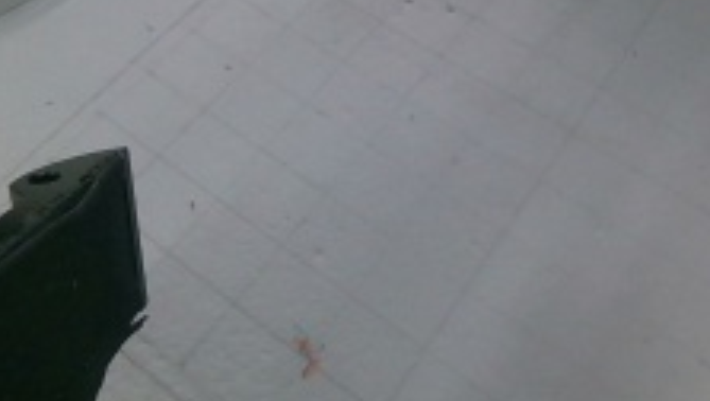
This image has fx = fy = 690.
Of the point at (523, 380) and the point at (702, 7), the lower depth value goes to the point at (523, 380).
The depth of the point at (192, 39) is 224 mm.
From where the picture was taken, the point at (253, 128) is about 209 mm away.
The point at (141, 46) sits 224 mm from the camera.
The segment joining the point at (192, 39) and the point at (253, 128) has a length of 41 mm.
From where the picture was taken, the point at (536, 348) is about 178 mm away.
